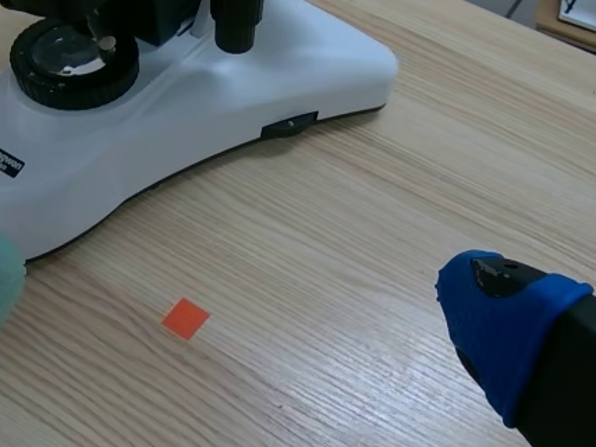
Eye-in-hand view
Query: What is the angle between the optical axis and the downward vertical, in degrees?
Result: 35°
